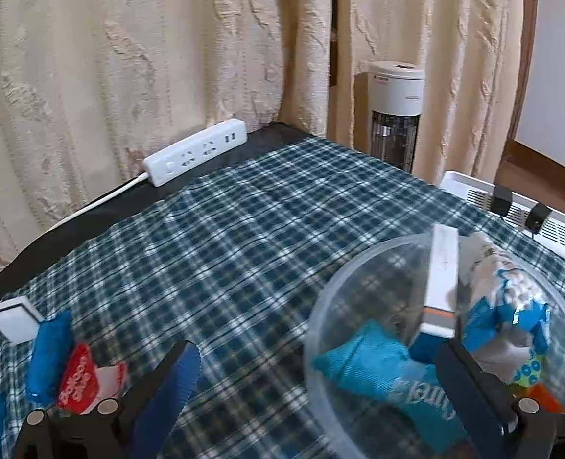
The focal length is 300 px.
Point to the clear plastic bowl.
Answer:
(333, 405)

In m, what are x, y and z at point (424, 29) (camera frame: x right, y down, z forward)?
(0.288, -0.450, 0.500)

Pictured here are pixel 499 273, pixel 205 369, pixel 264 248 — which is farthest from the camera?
pixel 264 248

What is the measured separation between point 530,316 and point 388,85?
0.522 metres

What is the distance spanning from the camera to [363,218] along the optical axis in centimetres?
32.5

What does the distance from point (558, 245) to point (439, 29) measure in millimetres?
618

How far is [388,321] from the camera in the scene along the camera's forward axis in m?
0.226

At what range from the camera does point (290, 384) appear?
195mm

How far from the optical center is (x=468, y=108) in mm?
824

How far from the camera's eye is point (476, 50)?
27.41 inches

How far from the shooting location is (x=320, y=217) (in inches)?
13.20

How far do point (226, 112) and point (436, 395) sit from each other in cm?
50.6

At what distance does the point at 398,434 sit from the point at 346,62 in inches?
23.40

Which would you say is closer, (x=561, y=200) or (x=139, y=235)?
(x=139, y=235)

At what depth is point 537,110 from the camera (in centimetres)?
155.8

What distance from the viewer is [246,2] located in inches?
16.03

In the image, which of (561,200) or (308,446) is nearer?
(308,446)

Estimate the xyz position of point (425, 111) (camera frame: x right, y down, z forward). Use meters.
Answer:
(0.412, -0.360, 0.777)
